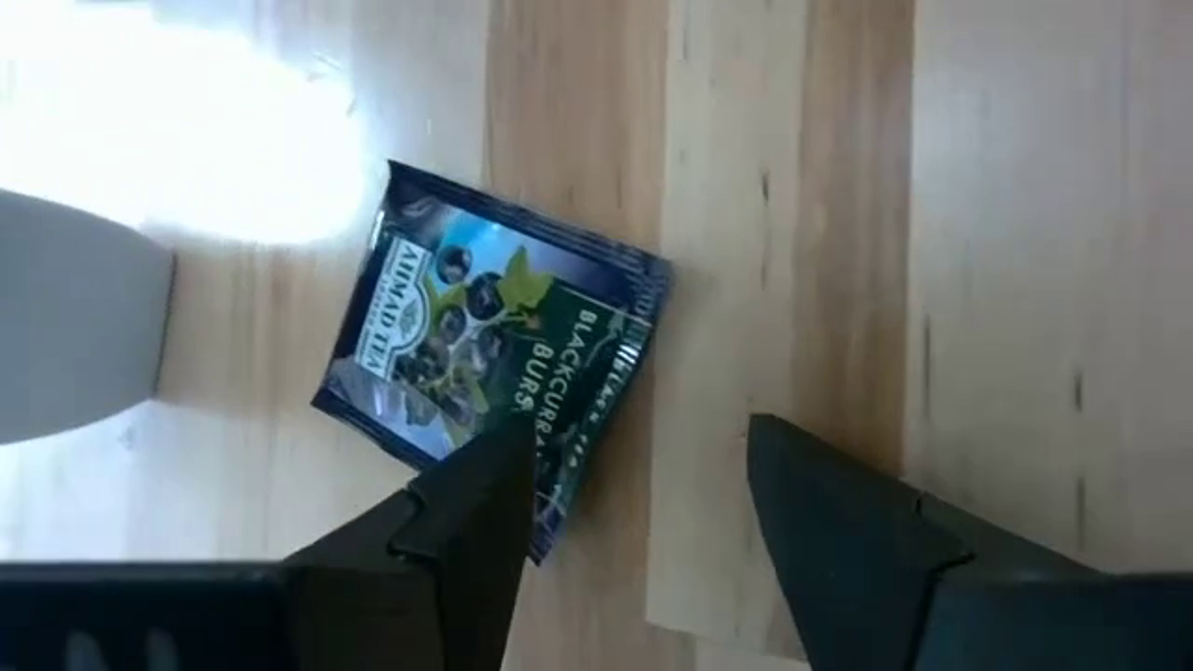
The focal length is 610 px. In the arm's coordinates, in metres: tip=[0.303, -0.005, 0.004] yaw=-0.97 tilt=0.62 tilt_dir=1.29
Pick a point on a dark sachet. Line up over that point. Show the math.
Dark sachet: at (507, 304)
Going straight down, the gripper lands at: (671, 443)
Offset right in the image ≈ -0.033 m
Offset up in the image ≈ 0.029 m
Image right, in the arm's axes = (cos(yaw), sin(yaw)) = (cos(-0.97), sin(-0.97)) = (0.565, -0.825)
Image up, in the arm's axes = (-sin(yaw), cos(yaw)) = (0.825, 0.565)
Move = offset right × image right + offset up × image up = -0.033 × (0.565, -0.825) + 0.029 × (0.825, 0.565) = (0.005, 0.044) m
Target = tip + move = (0.303, -0.005) + (0.005, 0.044) = (0.308, 0.039) m
Distance to move = √(0.005² + 0.044²) = 0.044 m
Lined up to begin with (within 0.02 m)? 0.044 ≥ 0.02, so no
